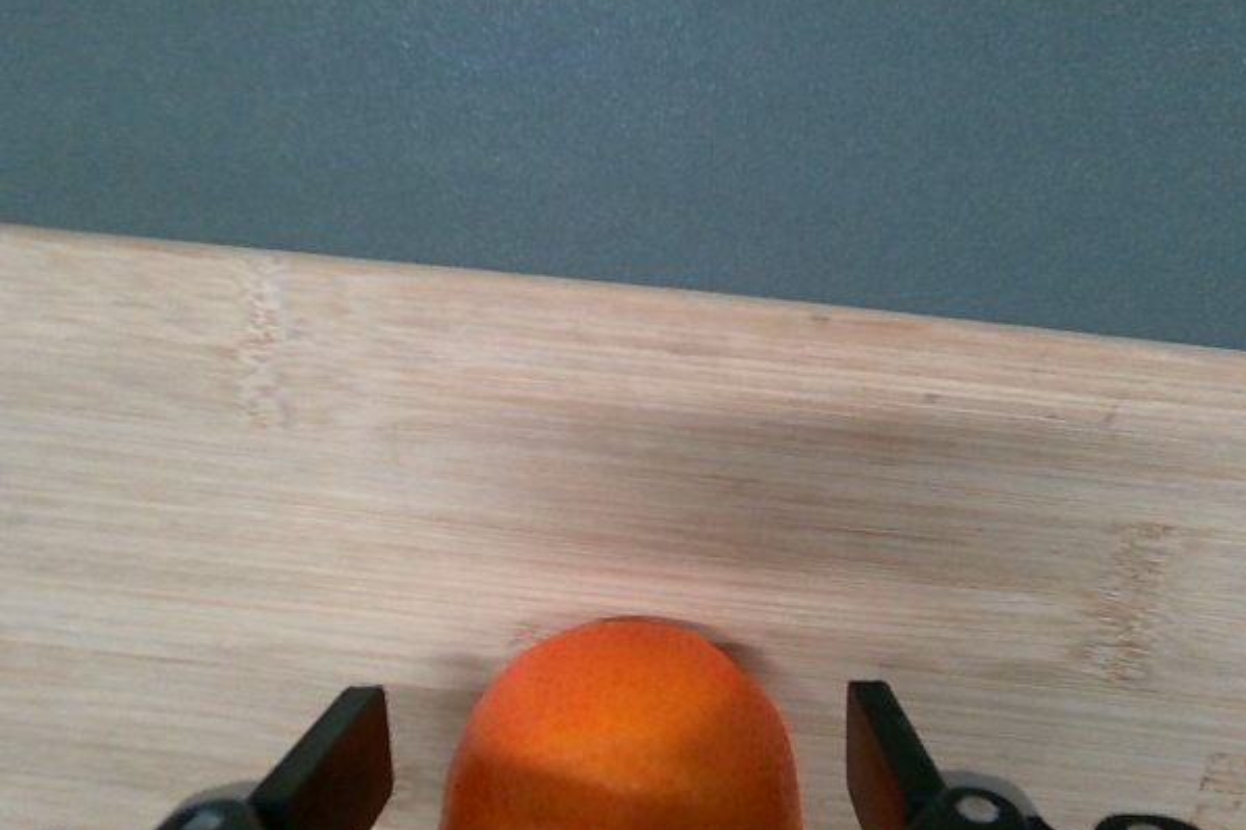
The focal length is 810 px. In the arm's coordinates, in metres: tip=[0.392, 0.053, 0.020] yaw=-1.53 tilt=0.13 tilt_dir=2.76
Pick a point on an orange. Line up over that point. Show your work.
Orange: pixel (620, 789)
Spot straight below the gripper: (621, 738)
Error right in the image ≈ 0.005 m
Error up in the image ≈ 0.013 m (as if seen from straight overhead; perspective puts the point's pixel below the landing spot)
Image right, in the arm's axes = (cos(yaw), sin(yaw)) = (cos(-1.53), sin(-1.53)) = (0.041, -0.999)
Image up, in the arm's axes = (-sin(yaw), cos(yaw)) = (0.999, 0.041)
Move = error right × image right + error up × image up = 0.005 × (0.041, -0.999) + 0.013 × (0.999, 0.041) = (0.013, -0.004) m
New position = tip + move = (0.392, 0.053) + (0.013, -0.004) = (0.405, 0.049) m
Distance to move = √(0.013² + (-0.004)²) = 0.014 m
Lined up before moving (within 0.02 m)? 0.014 < 0.02, so yes
